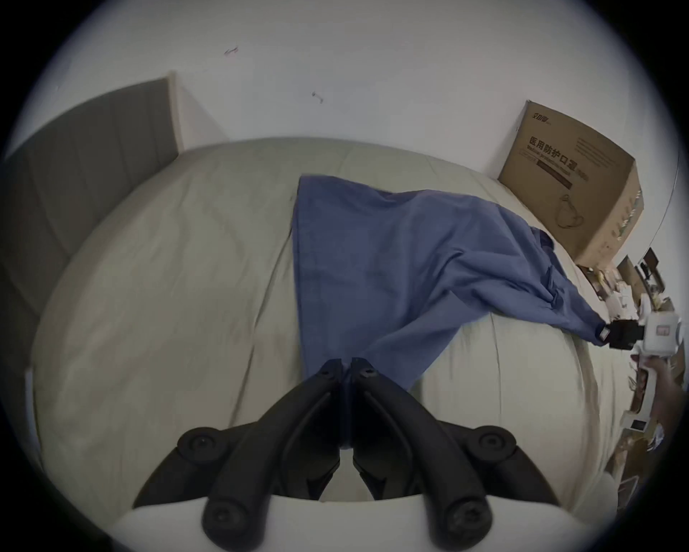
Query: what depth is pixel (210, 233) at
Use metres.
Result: Roughly 0.217 metres
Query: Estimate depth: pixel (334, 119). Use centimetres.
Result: Roughly 61.1 centimetres
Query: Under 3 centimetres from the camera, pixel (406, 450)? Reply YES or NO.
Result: NO
